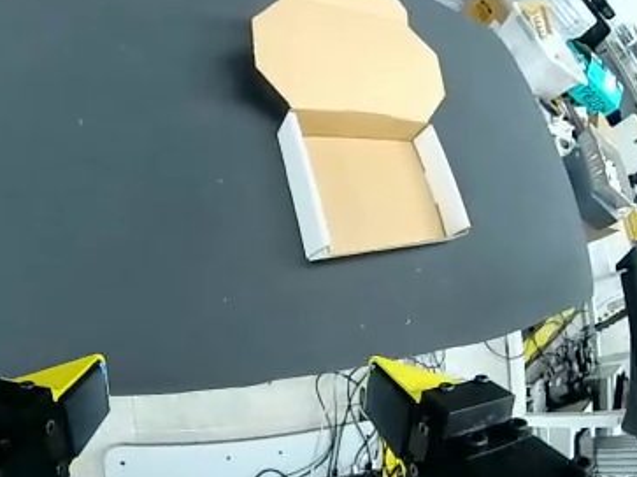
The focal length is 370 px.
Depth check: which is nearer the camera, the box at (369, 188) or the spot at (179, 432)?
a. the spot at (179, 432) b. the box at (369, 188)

b

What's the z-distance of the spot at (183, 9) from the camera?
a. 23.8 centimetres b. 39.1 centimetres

b

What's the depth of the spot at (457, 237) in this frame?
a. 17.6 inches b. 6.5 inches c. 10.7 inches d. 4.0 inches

a

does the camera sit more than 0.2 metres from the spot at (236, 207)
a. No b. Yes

b

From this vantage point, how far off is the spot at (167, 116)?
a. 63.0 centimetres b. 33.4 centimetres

b

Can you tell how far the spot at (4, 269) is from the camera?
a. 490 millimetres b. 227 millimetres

b

